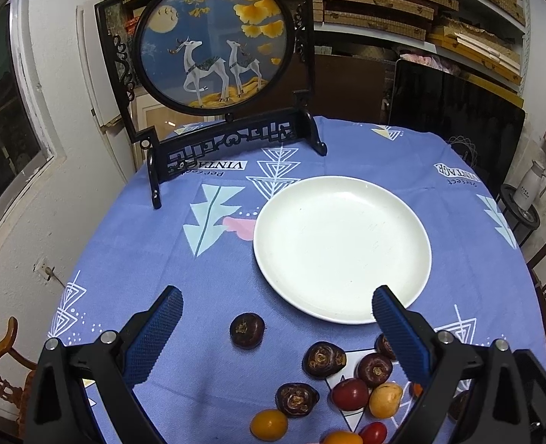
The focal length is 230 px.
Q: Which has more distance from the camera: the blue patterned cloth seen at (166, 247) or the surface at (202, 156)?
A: The surface at (202, 156).
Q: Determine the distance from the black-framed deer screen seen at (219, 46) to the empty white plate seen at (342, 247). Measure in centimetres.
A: Around 41 cm.
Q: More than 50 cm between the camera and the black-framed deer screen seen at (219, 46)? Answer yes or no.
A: No.
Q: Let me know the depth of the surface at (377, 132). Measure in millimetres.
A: Around 578 mm.
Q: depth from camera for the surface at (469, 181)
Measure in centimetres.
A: Around 41 cm.
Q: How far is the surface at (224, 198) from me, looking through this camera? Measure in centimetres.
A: Around 42 cm.
